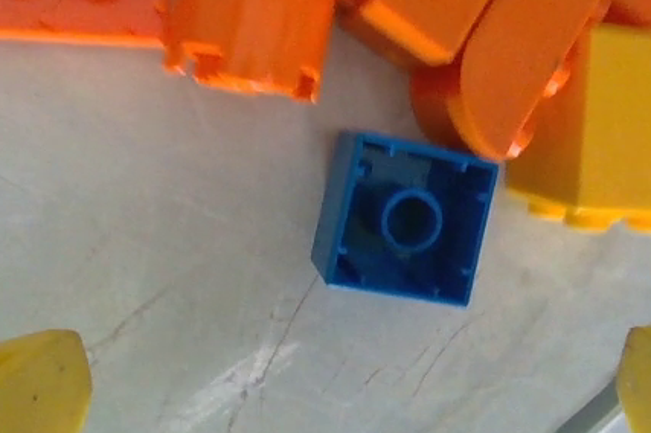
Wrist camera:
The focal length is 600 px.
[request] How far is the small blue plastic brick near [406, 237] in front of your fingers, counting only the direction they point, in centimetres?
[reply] It's 3.8 centimetres.
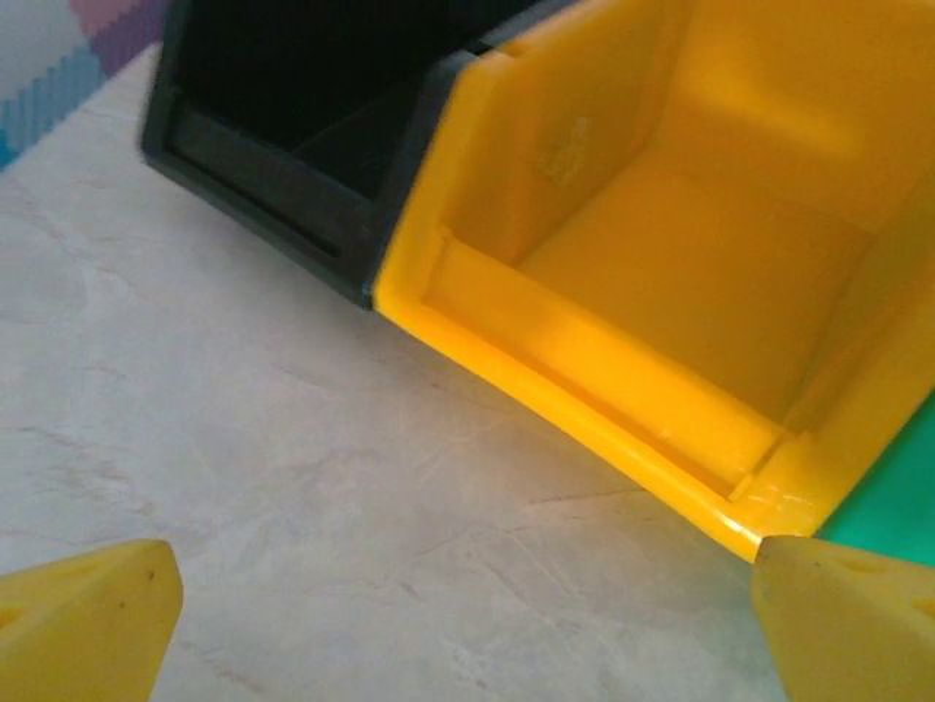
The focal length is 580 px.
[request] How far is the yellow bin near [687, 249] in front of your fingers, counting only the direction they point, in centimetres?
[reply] It's 14.5 centimetres.
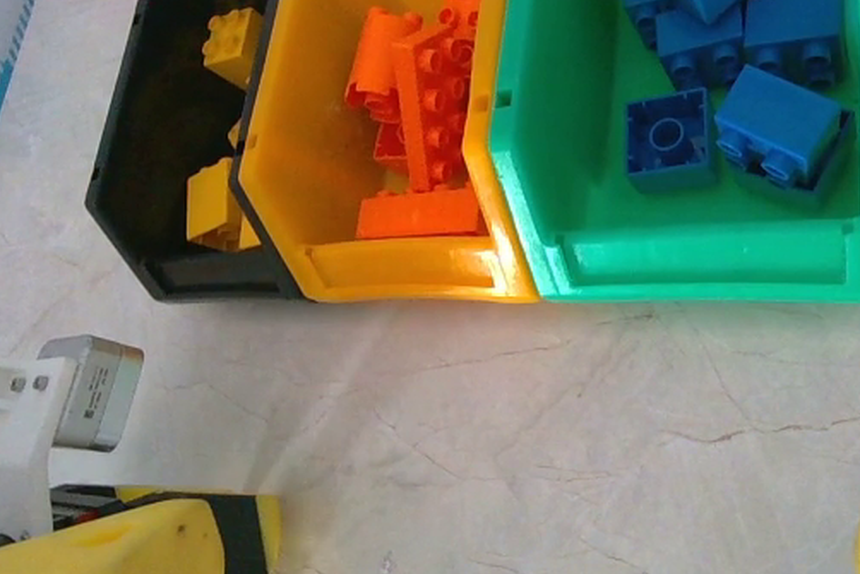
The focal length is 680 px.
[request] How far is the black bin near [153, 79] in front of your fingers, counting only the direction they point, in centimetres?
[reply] It's 30.5 centimetres.
